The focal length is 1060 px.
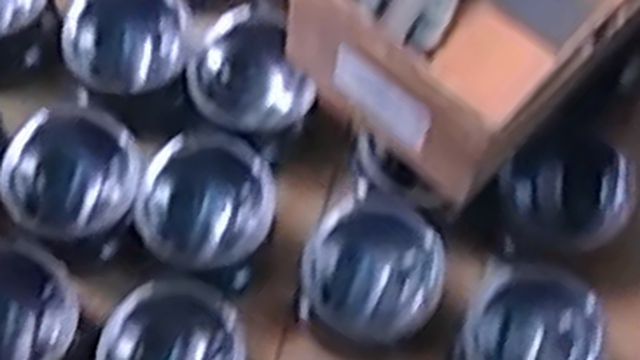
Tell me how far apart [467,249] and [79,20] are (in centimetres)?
30.4

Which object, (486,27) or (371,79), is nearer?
(371,79)

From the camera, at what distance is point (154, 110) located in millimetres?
685

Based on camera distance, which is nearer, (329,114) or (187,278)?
(187,278)

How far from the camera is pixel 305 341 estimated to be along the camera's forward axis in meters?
0.686

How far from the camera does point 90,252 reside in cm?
67.7

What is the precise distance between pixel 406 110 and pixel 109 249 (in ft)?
0.673

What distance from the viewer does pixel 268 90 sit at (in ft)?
2.359

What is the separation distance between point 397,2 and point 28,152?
251 millimetres

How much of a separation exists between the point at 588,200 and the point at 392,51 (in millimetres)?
204

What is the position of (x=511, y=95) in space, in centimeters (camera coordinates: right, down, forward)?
(11.7, -5.2, 65.4)

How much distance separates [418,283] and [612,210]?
13.4 centimetres

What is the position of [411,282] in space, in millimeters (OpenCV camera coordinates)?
(55, 62, 641)

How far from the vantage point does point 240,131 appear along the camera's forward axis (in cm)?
66.5

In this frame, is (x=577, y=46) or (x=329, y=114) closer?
(x=577, y=46)

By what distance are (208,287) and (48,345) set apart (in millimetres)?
103

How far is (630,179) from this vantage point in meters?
0.674

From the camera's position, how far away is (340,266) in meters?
0.665

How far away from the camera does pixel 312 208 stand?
72.9 centimetres

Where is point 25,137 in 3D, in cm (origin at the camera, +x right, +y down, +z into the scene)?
(-18.2, -2.7, 64.9)

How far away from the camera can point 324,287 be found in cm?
64.2
